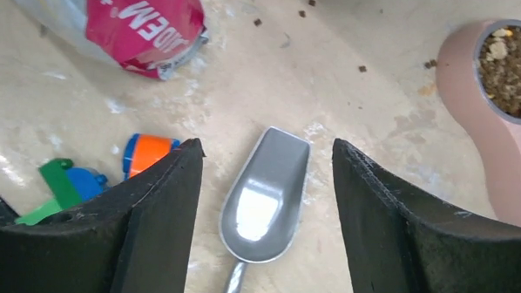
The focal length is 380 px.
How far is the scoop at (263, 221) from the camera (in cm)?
41.0
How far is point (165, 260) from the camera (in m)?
0.10
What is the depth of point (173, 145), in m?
0.39
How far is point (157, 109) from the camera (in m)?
0.42
